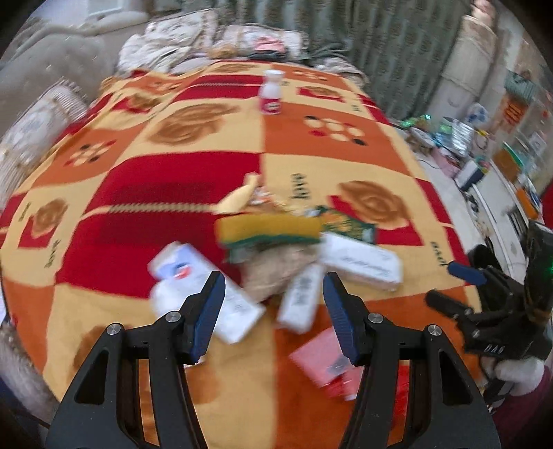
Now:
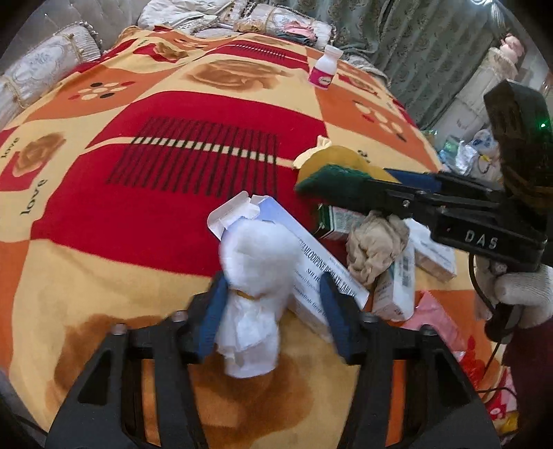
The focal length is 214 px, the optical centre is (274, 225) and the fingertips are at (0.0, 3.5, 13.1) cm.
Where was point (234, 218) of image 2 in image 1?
[164, 264]
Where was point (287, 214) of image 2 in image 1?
[201, 256]
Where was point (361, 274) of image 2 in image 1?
[254, 297]
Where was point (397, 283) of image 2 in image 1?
[288, 302]
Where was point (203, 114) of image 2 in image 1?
[158, 176]
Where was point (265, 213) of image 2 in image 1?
[182, 257]
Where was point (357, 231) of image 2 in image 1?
[252, 264]
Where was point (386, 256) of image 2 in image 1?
[272, 282]
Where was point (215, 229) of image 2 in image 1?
[159, 271]
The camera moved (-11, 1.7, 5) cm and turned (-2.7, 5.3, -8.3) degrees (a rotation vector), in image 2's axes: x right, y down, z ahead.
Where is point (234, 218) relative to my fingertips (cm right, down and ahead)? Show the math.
Match in image 1: (164, 264)
Lens distortion: too large to triangulate
Estimated depth ≈ 14.5 cm
Right of the camera = (x − centre x) × depth / focal length = (234 − 274) × 14.5 / 214 = -2.7 cm
Down from the camera = (y − centre y) × depth / focal length = (218 − 225) × 14.5 / 214 = -0.5 cm
From the fingertips = (right, down, depth) − fingertips = (-2.7, -0.5, 14.5) − (0.0, 3.5, 13.1) = (-2.7, -4.0, 1.4) cm
Between the fingers? no
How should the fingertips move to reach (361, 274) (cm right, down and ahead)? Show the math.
Match in image 1: (254, 297)
Lens distortion: small
Corrected for the turn = (254, 297) rotated by (2.7, -5.3, 8.3) degrees = (225, 282)
Shift in x = 225 − 361 = -136 px
Pixels from centre = 225 − 274 = -49 px
Depth = (focal length × move right − pixels from centre × move ahead) / shift = (214 × (-11) − (-49) × 5) / (-136) = (-2354 − (-245)) / (-136) = -2109 / (-136) = 15.5 cm
Right of the camera ≈ 6.8 cm
Down from the camera ≈ 3.8 cm
From the fingertips = (right, down, depth) − fingertips = (6.8, 3.8, 15.5) − (0.0, 3.5, 13.1) = (6.8, 0.3, 2.4) cm
Between the fingers? no
